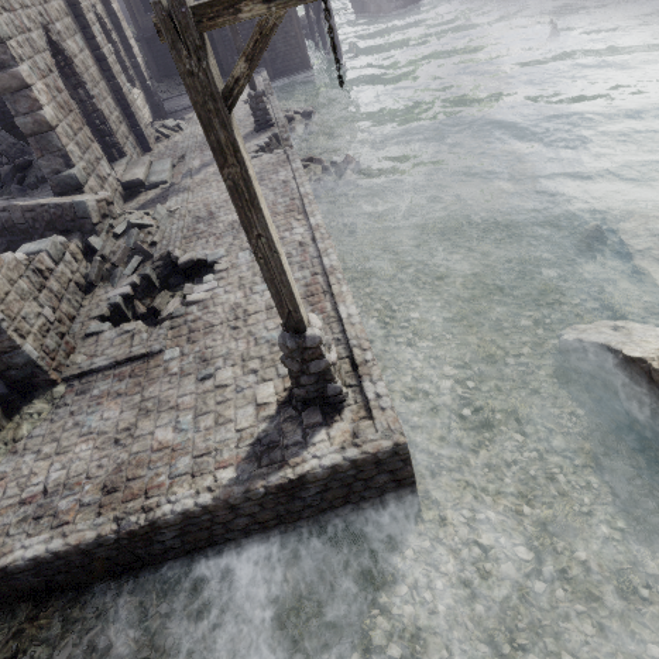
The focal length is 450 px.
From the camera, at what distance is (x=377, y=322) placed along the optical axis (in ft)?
34.2

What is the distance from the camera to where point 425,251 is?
12.5 meters

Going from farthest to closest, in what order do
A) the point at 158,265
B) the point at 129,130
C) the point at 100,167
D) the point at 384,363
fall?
1. the point at 129,130
2. the point at 100,167
3. the point at 158,265
4. the point at 384,363

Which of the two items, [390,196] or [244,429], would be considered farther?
[390,196]

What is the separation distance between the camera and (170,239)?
12.3m

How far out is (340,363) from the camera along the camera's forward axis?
6981mm

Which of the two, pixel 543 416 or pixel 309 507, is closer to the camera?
pixel 309 507

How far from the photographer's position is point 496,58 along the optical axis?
86.0 feet

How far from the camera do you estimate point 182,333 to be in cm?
896

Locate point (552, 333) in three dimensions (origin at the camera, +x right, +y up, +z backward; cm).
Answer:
(463, -11, -917)

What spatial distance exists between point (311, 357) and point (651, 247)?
8.92 metres

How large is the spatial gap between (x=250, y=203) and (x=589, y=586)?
20.8 feet

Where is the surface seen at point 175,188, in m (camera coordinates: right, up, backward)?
(-4.93, 4.49, -15.22)

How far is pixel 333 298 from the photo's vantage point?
28.1ft

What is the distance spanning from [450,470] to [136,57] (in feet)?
77.3

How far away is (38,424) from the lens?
7.93 meters

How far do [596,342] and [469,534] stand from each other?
4.16m

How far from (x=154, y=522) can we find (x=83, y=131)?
42.7 ft

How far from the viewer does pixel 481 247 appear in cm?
1215

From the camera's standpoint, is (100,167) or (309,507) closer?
(309,507)

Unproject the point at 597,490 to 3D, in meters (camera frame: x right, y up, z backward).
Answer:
(4.06, -2.44, -6.48)

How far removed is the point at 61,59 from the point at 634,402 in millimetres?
18148

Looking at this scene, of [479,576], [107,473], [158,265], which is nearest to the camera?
[479,576]
